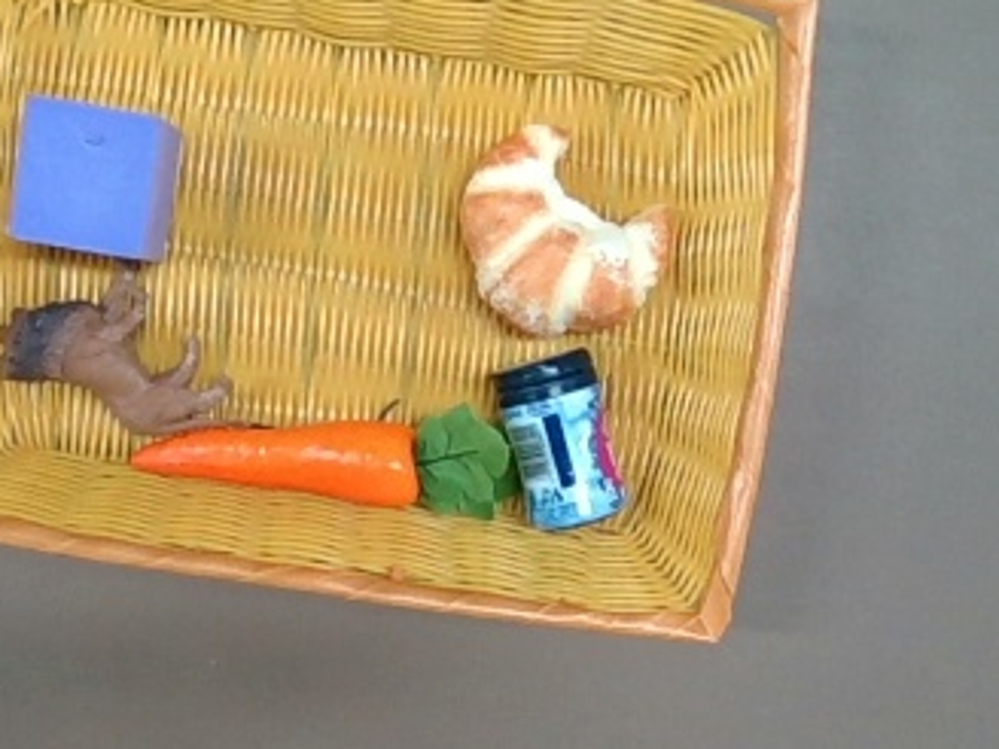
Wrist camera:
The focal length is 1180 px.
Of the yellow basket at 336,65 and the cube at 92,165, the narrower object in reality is the cube.
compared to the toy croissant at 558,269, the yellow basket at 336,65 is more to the left in this shot.
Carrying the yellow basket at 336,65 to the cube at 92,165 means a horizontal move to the left in the frame.
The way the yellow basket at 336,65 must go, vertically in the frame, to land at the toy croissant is down.
